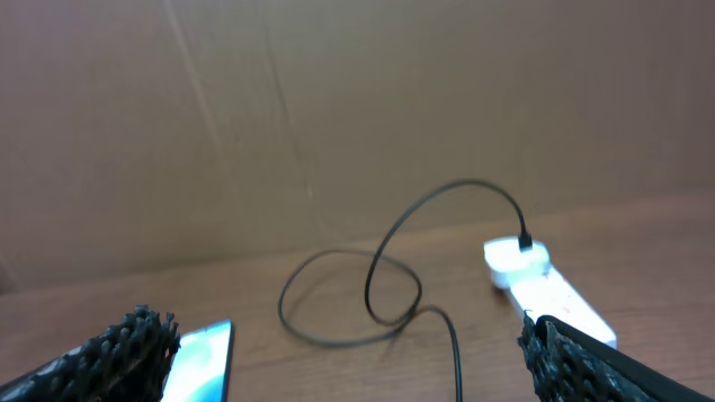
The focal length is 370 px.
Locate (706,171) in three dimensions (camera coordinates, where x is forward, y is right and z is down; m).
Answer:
(0.581, 0.556, -0.047)

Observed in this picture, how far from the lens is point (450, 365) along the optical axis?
0.373 metres

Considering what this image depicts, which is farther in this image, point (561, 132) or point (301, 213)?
point (301, 213)

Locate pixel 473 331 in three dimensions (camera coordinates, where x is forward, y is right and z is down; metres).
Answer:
(0.411, 0.130, 0.147)

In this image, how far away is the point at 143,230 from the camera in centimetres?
73.2

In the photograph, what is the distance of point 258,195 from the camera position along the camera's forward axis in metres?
0.675

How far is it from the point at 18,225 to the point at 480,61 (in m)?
0.972

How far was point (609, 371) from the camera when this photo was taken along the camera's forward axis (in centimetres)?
6.8

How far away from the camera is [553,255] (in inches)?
19.98

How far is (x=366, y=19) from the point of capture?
1.793 ft

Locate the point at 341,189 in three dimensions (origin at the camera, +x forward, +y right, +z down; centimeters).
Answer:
(65.4, -2.8, -2.0)

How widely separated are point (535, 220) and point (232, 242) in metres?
0.556

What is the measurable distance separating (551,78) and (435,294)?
37.1 cm

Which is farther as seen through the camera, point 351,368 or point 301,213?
point 301,213

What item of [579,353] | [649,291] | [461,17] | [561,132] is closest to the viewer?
[579,353]

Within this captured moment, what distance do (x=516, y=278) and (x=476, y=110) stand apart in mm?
282

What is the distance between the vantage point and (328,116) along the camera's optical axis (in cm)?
60.7

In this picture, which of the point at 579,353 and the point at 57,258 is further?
the point at 57,258

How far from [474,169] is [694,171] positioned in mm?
343

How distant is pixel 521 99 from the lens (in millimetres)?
568

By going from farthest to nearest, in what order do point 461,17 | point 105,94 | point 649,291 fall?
point 105,94, point 461,17, point 649,291

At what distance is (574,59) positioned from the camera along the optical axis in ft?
1.767

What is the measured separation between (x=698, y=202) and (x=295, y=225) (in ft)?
2.130
